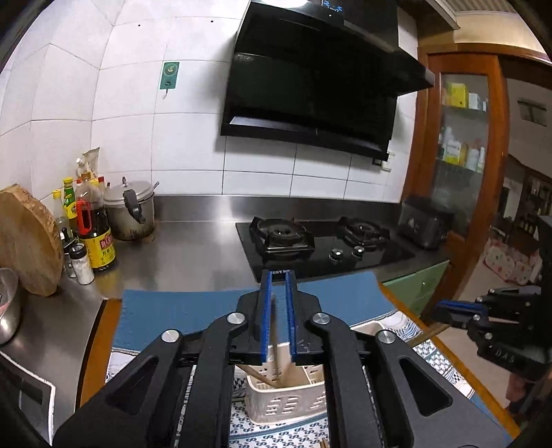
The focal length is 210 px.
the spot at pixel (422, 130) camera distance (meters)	1.077
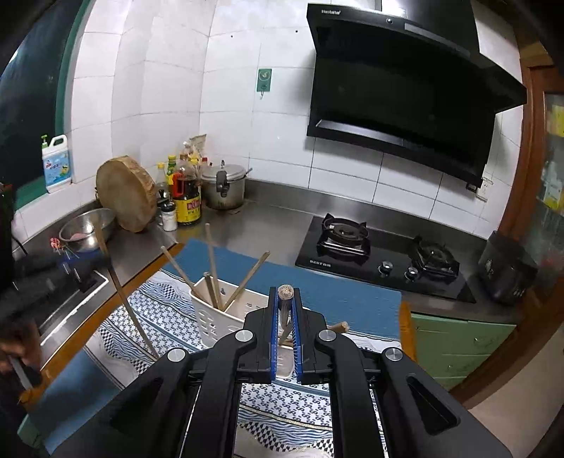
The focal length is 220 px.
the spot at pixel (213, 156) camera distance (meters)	1.117
